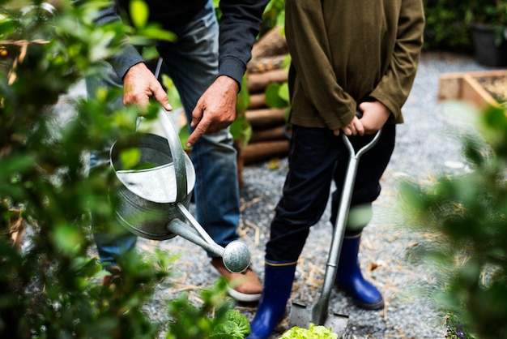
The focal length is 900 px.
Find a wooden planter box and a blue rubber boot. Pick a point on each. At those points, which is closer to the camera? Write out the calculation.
Wooden planter box: at (475, 87), depth ≈ 415.2 cm
Blue rubber boot: at (355, 275), depth ≈ 271.9 cm
Depths: 271.9 < 415.2
Closer: blue rubber boot
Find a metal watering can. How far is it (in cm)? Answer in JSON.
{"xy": [164, 194], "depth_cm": 222.1}
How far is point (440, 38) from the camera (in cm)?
524.9
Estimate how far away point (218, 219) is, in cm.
282.1
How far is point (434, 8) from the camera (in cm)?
527.9
